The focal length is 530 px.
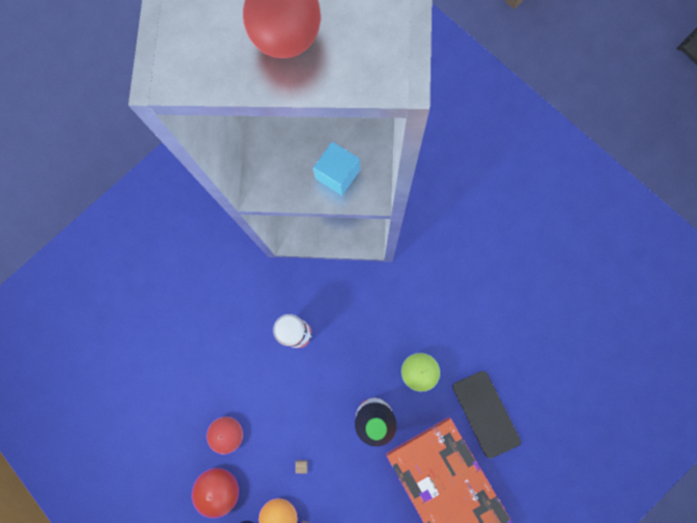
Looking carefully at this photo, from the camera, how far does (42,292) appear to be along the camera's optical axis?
1066mm

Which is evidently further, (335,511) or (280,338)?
(335,511)

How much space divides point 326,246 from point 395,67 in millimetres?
633

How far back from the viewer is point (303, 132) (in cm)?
75.9

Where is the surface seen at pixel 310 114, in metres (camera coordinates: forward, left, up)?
(0.441, 0.032, 0.121)

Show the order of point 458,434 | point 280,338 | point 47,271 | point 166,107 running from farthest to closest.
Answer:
point 47,271
point 458,434
point 280,338
point 166,107

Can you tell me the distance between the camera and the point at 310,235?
1052 millimetres

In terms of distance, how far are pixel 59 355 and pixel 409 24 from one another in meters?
0.949

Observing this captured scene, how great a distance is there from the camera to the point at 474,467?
37.25 inches

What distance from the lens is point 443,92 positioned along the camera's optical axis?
1117 millimetres

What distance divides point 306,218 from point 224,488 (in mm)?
517

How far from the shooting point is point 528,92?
1110 mm

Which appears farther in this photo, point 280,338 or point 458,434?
point 458,434

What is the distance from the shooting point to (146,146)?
1.902 metres

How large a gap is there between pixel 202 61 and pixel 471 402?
2.546 feet

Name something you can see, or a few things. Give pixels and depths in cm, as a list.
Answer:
- block (336, 168): 70.0 cm
- can (291, 331): 90.1 cm
- bottle (375, 422): 80.1 cm
- phone (486, 414): 98.6 cm

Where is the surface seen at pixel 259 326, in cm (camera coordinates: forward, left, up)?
(103.8, 17.4, -12.7)

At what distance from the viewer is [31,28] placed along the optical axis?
2013 millimetres
